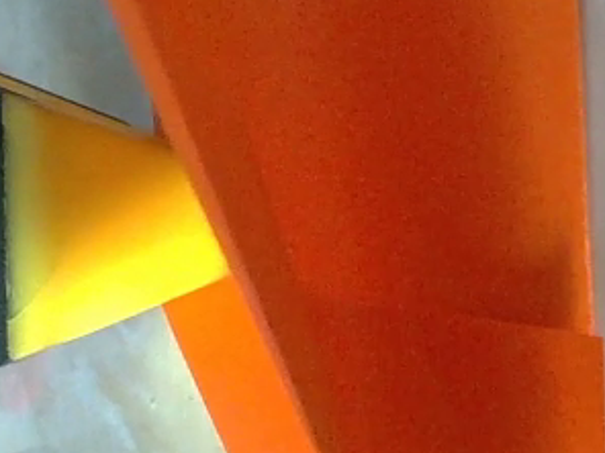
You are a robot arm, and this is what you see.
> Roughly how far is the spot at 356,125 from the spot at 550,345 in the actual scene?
about 3.8 cm
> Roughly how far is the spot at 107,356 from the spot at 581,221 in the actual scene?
about 13.0 cm
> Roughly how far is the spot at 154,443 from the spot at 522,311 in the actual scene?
about 10.2 cm
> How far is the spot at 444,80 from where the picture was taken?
about 9.5 cm
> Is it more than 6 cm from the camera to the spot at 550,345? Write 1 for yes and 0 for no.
1
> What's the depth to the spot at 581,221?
about 8.2 cm
